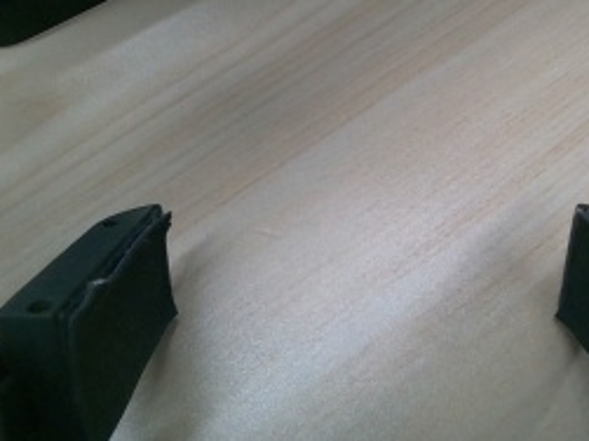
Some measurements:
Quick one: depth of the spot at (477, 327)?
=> 4.0 inches
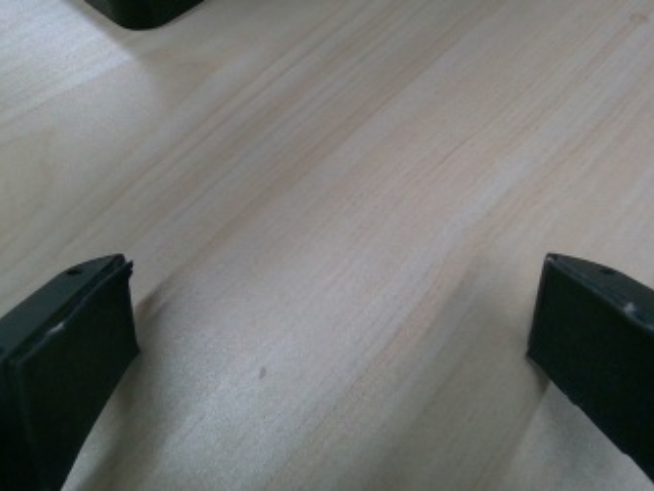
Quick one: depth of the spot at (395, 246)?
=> 4.5 inches
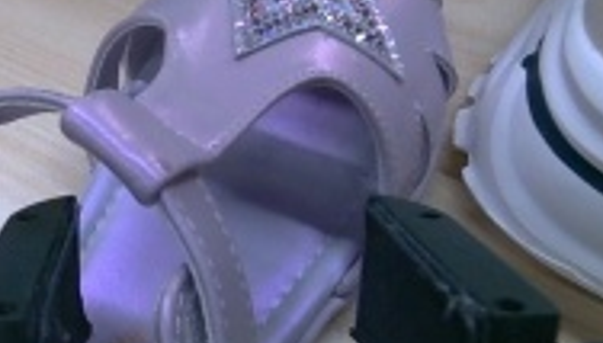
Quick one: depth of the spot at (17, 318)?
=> 2.6 inches
